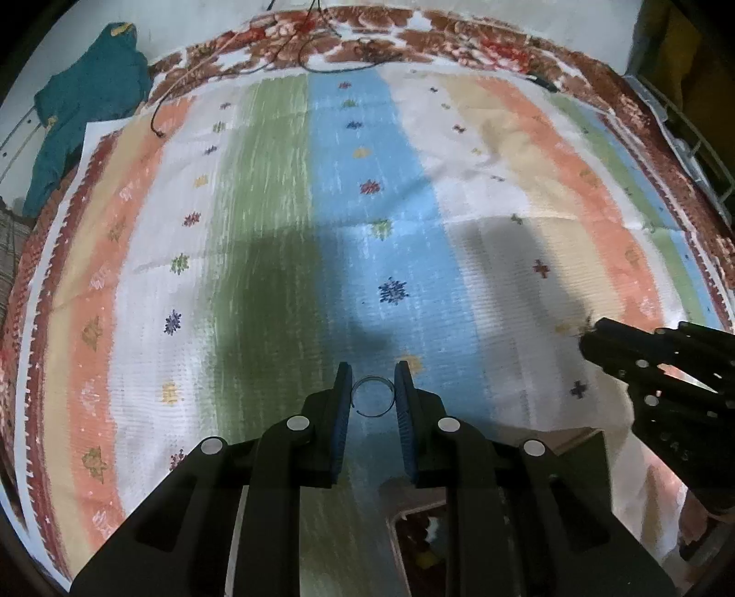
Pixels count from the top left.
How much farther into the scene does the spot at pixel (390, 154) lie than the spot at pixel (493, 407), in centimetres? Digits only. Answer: 9.4
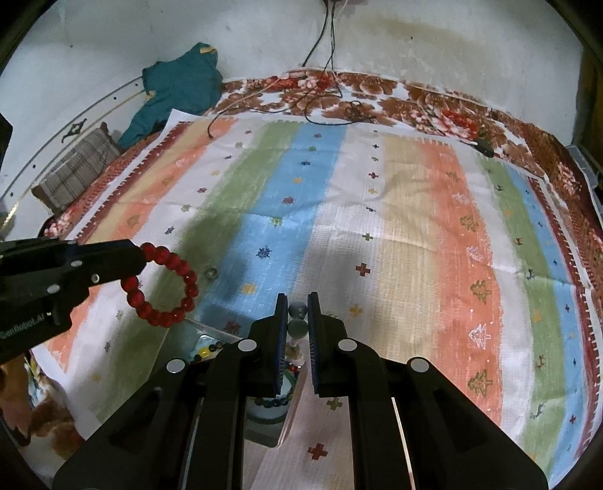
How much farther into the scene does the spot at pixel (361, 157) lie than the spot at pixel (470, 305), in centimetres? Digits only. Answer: 21.6
